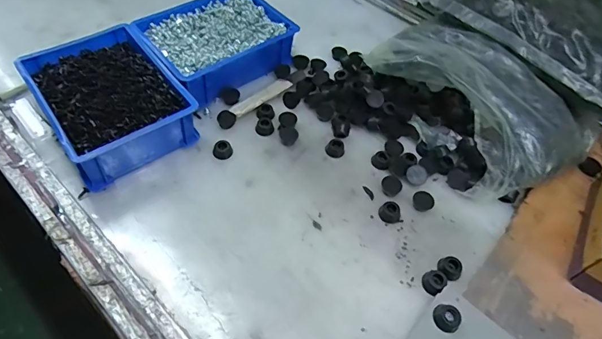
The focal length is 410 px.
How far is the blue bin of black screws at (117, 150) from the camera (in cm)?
52.7
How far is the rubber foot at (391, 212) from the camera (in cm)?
48.3
